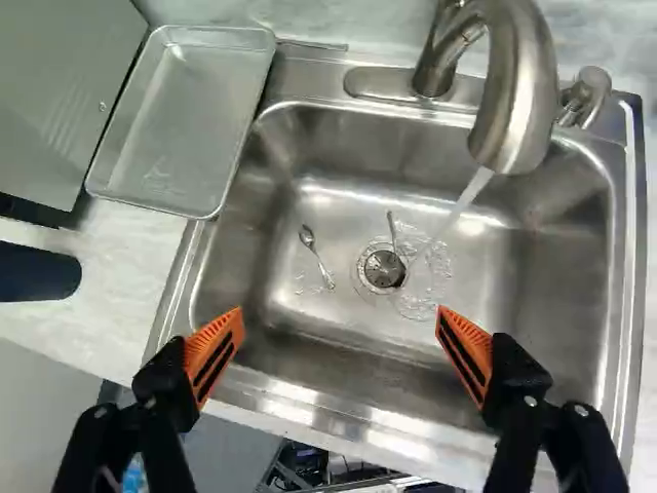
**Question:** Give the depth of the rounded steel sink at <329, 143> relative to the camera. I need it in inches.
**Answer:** 18.1 in

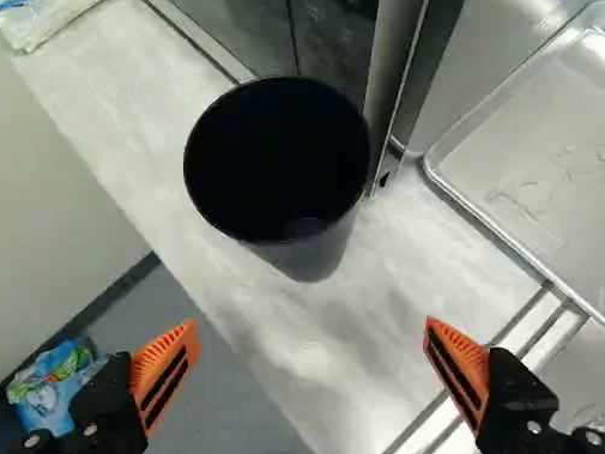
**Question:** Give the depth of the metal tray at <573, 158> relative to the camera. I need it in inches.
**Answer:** 11.6 in

